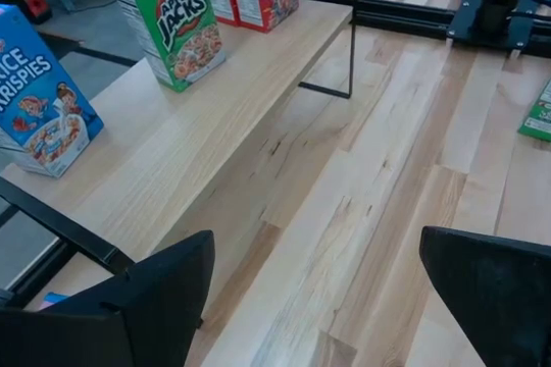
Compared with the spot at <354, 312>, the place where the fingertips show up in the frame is higher.
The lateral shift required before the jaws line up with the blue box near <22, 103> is 21.4 centimetres to the left.
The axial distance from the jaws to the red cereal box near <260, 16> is 32.6 centimetres.
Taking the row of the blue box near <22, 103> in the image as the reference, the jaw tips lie below it.
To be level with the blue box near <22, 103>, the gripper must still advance 16.3 centimetres.
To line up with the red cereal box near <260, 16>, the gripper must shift left.
